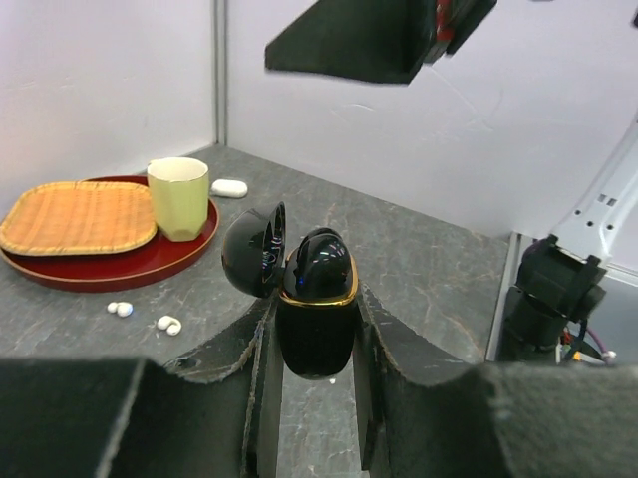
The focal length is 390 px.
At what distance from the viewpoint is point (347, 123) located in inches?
32.86

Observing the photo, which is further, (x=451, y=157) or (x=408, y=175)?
(x=408, y=175)

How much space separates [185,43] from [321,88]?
0.984 feet

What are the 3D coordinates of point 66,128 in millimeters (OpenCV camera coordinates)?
(-442, -192, 660)

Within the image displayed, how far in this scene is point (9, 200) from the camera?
0.619 meters

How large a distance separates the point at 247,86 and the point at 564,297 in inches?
30.71

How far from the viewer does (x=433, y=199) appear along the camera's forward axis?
2.684 feet

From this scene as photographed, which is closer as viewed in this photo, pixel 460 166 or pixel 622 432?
pixel 622 432

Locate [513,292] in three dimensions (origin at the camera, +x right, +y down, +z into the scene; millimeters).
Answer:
(286, 78, 589)

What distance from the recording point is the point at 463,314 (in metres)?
0.560

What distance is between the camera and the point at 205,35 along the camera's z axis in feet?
2.798

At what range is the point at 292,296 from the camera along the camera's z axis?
12.0 cm

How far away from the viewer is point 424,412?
4.8 centimetres

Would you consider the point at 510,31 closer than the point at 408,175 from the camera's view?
Yes

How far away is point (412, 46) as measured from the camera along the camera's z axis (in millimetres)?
204

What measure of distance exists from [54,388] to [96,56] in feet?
2.629

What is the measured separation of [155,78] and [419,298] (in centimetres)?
66.6

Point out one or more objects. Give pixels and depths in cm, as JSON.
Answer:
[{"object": "black charging case", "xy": [316, 334], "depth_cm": 12.1}, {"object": "glossy black bud", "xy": [319, 262], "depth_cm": 12.1}, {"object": "pale green cup", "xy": [179, 197], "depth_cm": 54.6}]
